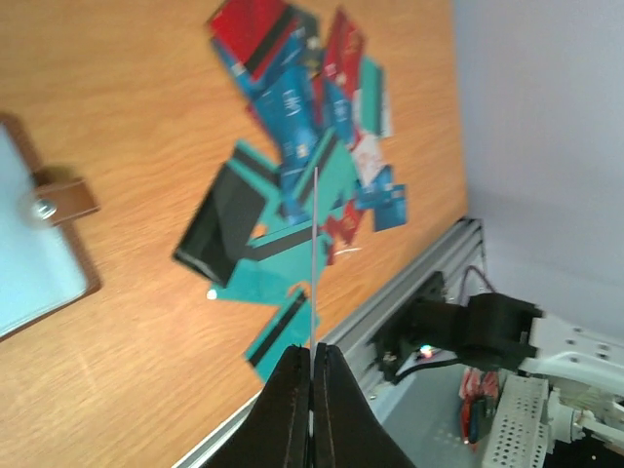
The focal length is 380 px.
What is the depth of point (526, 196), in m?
0.675
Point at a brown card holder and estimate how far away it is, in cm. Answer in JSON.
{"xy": [61, 200], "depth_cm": 19.7}
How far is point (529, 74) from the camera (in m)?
0.598
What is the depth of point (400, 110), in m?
0.494
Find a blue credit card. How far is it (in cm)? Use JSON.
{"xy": [287, 329], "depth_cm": 35.2}
